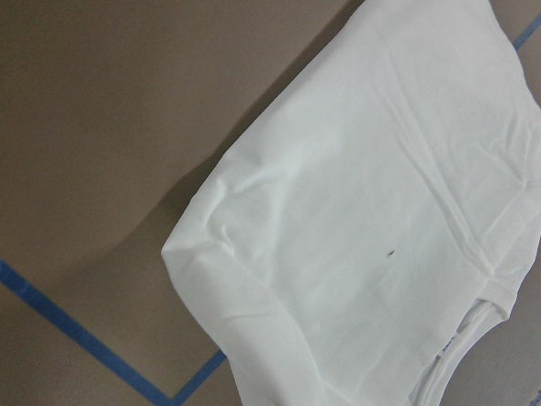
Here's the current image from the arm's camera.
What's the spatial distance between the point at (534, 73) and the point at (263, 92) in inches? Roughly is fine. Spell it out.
Twelve inches.

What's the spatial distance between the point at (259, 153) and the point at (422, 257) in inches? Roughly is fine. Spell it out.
Eight inches.

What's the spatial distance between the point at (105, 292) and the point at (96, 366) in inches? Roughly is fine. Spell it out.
Two inches.

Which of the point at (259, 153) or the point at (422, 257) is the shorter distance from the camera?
The point at (259, 153).

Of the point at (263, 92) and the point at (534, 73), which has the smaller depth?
The point at (263, 92).

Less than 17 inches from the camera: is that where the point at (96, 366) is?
Yep.

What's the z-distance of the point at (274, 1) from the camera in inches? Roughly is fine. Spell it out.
Twelve inches.

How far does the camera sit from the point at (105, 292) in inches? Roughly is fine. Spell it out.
Eleven inches.

